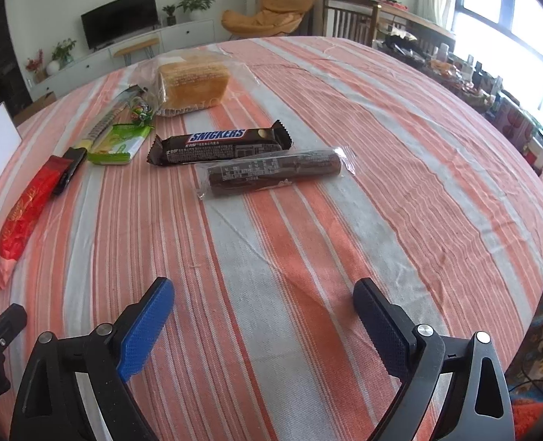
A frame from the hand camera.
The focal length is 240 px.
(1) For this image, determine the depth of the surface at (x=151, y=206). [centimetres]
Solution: 14.6 cm
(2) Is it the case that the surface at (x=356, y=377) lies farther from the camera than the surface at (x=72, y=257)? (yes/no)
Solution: No
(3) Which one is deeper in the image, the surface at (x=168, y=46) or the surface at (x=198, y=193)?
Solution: The surface at (x=168, y=46)
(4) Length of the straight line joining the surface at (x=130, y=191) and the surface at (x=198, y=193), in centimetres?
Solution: 5.8 cm
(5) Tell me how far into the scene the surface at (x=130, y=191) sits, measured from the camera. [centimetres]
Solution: 15.4 cm
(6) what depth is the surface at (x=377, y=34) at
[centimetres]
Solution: 125.7 cm
